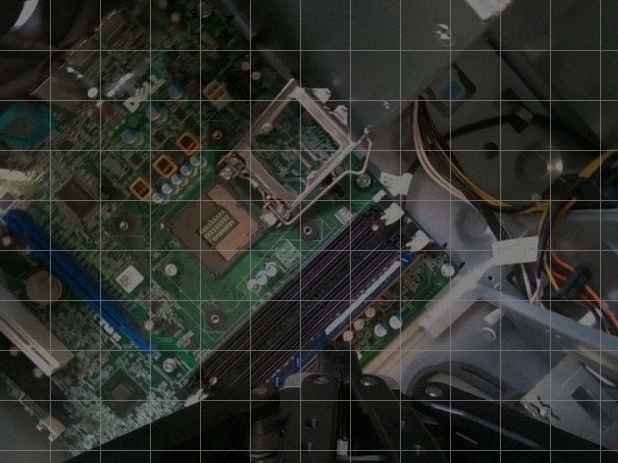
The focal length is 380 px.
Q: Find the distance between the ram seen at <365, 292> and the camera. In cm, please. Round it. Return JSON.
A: {"value_cm": 20}
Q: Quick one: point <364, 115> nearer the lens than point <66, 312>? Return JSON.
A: {"value": true}
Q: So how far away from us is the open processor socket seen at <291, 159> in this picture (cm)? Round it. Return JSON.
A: {"value_cm": 22}
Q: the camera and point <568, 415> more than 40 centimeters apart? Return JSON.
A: {"value": false}
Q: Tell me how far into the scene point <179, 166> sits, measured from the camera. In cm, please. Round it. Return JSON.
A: {"value_cm": 22}
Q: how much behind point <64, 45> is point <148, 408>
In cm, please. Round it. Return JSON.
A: {"value_cm": 6}
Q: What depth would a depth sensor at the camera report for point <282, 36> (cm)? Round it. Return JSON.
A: {"value_cm": 19}
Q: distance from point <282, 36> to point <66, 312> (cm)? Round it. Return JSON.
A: {"value_cm": 20}
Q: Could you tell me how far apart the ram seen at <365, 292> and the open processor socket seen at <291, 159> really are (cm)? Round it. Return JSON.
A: {"value_cm": 9}
